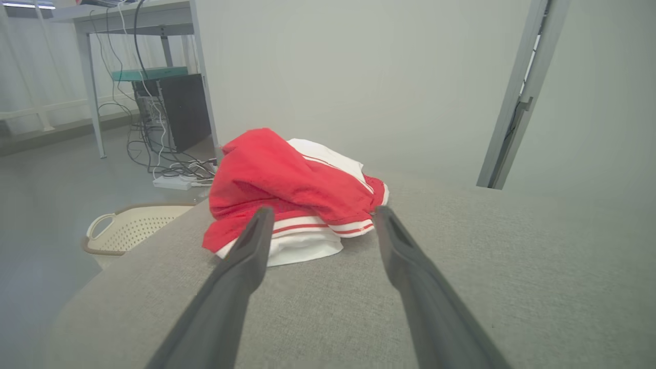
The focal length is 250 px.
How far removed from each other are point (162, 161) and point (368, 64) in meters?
1.280

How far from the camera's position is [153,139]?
1.429 metres

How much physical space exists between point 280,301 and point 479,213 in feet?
0.944

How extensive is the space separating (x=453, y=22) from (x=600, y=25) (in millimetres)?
297

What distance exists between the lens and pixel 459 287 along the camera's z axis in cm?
23.3

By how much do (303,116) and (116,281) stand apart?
26.13 inches

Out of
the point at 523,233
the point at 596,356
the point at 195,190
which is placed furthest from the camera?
the point at 195,190

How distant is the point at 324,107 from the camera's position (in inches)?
30.85

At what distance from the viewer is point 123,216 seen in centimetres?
75.8

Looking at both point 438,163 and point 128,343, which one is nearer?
point 128,343

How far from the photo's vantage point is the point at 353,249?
0.280 metres

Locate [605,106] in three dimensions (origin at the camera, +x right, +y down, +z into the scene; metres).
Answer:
(0.630, -0.166, 0.533)

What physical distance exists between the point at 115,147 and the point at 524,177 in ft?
6.702

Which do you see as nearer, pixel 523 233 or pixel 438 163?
pixel 523 233

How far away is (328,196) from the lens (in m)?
0.264

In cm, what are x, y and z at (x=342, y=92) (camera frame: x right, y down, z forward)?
(4.5, -25.7, 74.2)

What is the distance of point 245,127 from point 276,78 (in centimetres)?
23.3

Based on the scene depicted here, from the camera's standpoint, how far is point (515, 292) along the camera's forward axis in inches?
8.94

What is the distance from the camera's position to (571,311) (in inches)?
8.18

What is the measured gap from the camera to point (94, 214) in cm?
95.6

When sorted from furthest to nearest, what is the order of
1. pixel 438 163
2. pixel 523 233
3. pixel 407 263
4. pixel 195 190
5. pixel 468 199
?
1. pixel 195 190
2. pixel 438 163
3. pixel 468 199
4. pixel 523 233
5. pixel 407 263

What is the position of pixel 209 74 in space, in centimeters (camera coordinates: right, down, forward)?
(-41.9, -37.6, 89.1)

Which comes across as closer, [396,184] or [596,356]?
[596,356]
